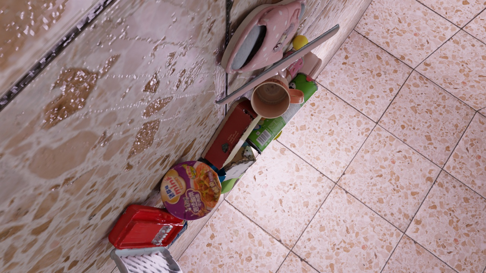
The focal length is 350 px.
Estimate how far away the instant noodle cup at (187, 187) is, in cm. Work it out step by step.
Opposite edges: (160, 190), (221, 190)
Physical size across the view ≈ 12.1 cm
Size in the image = 221 - 160 = 61 px
Distance = focal length · physical size / size in the image = 350 · 12.1 / 61 = 69.4 cm
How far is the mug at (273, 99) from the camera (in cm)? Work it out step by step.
Opposite edges: (258, 115), (299, 90)
Physical size across the view ≈ 10.9 cm
Size in the image = √((299 - 258)² + (115 - 90)²) = 48 px
Distance = focal length · physical size / size in the image = 350 · 10.9 / 48 = 79.5 cm
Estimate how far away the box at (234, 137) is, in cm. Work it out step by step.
Opposite edges: (250, 101), (209, 162)
Physical size across the view ≈ 17.3 cm
Size in the image = √((250 - 209)² + (162 - 101)²) = 73 px
Distance = focal length · physical size / size in the image = 350 · 17.3 / 73 = 82.9 cm
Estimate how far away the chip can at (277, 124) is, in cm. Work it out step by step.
Opposite edges: (310, 78), (252, 146)
Physical size across the view ≈ 23.2 cm
Size in the image = √((310 - 252)² + (146 - 78)²) = 89 px
Distance = focal length · physical size / size in the image = 350 · 23.2 / 89 = 91.2 cm
